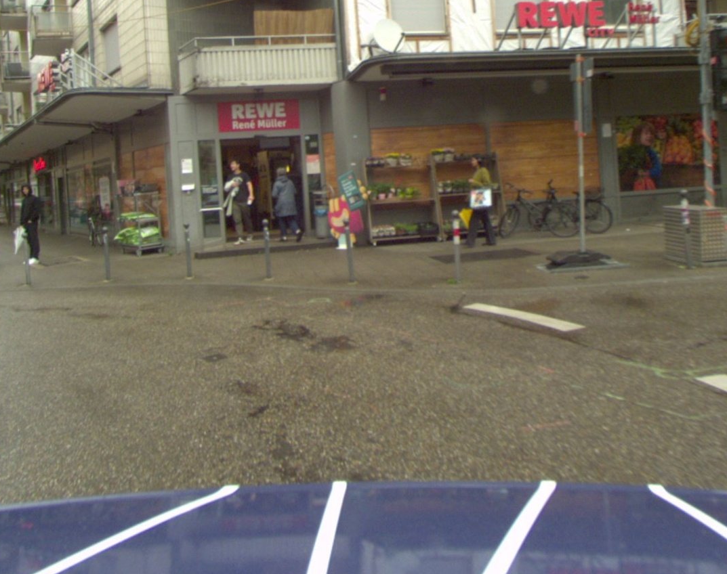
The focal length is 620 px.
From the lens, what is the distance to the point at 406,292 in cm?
881

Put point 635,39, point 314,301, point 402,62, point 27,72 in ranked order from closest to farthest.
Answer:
1. point 314,301
2. point 402,62
3. point 635,39
4. point 27,72

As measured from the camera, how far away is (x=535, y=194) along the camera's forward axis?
1373 centimetres

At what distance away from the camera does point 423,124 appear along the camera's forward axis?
12902 mm

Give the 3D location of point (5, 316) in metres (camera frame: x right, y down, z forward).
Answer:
(-5.15, 0.40, 8.89)

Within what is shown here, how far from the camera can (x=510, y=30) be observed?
1315cm

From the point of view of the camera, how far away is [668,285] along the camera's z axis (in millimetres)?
8244

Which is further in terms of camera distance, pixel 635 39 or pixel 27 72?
pixel 27 72

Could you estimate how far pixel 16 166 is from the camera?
2864cm

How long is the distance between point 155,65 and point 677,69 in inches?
428

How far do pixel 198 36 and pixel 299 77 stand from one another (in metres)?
2.65

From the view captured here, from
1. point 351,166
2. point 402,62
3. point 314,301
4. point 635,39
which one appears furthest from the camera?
point 635,39

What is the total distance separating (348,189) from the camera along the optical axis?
12396 millimetres

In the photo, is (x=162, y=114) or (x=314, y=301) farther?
(x=162, y=114)

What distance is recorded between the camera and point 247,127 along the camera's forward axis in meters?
13.2

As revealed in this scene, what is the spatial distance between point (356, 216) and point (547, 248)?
12.2ft

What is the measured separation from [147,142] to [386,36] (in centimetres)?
620

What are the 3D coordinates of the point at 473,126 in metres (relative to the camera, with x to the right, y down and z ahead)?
(2.37, -3.50, 13.14)

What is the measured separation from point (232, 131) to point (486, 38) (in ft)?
19.7

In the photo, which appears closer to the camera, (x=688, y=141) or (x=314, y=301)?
(x=314, y=301)

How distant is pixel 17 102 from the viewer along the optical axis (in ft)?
90.2

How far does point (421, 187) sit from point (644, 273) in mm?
5231

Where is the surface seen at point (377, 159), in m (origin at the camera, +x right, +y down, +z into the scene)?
(0.28, -2.72, 12.82)
